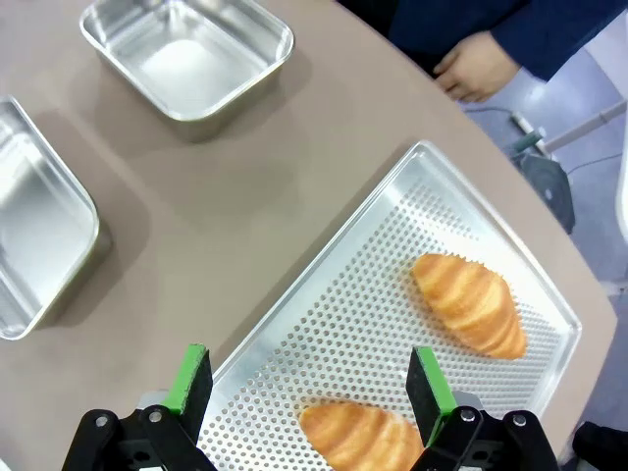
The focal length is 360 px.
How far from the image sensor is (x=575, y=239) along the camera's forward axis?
146.1 cm

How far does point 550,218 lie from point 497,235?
0.098 m

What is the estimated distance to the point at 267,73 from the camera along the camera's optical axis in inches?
9.74

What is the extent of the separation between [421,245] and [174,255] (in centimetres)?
21.3

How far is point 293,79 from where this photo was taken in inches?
12.27

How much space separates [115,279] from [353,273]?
0.197 meters

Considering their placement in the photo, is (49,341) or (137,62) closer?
(49,341)

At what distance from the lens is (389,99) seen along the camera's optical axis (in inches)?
12.99

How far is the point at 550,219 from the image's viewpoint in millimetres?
358

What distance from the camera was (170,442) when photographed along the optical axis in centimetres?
7.4

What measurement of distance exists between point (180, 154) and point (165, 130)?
0.028 meters

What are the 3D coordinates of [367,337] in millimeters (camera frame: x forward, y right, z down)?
(290, 44, 79)

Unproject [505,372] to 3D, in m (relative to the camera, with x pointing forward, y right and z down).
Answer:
(0.313, 0.197, 0.134)

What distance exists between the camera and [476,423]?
0.082 metres

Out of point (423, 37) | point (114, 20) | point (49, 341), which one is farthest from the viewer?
point (423, 37)

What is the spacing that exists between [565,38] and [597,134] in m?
2.024

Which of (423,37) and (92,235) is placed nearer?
(92,235)

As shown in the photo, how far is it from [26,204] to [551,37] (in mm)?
591

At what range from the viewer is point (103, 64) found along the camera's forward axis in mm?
275

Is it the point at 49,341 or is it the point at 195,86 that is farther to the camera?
the point at 195,86

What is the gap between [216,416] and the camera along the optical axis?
0.835 feet

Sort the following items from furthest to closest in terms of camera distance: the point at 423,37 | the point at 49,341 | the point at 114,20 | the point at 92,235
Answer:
the point at 423,37, the point at 114,20, the point at 49,341, the point at 92,235

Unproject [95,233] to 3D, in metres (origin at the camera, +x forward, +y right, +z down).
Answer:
(0.201, -0.143, -0.006)
